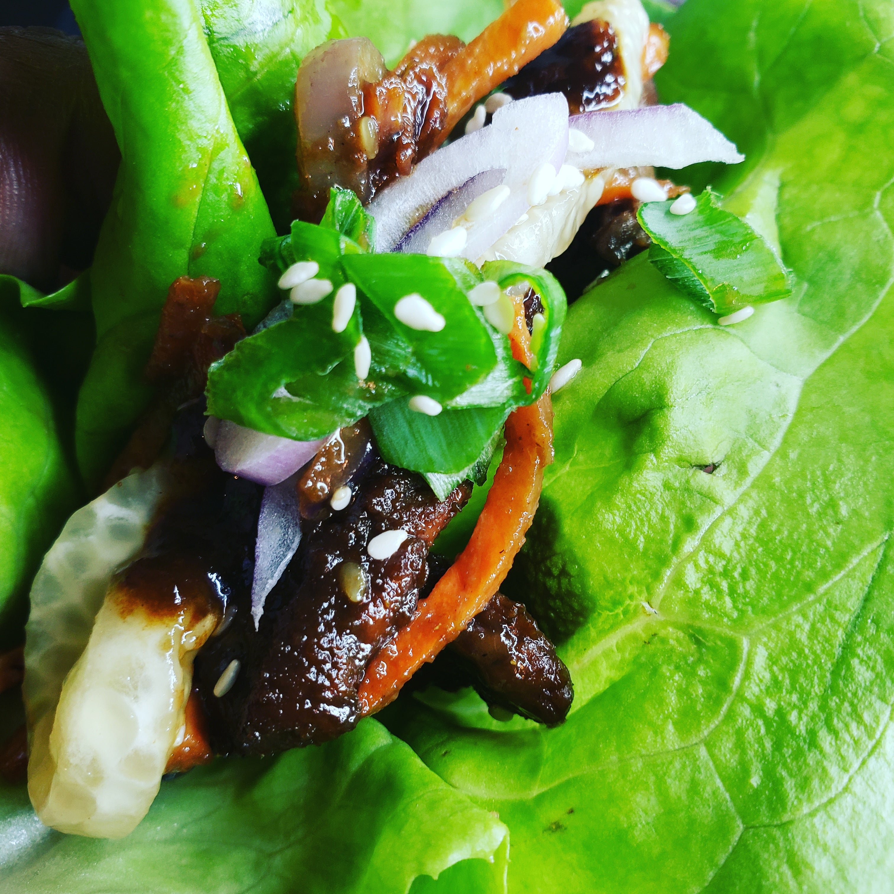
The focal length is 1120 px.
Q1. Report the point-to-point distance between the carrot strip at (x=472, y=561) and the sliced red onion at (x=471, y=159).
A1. 1.3 in

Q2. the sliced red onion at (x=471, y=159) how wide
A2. 0.3 in

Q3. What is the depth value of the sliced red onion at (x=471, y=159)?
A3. 3.7 in

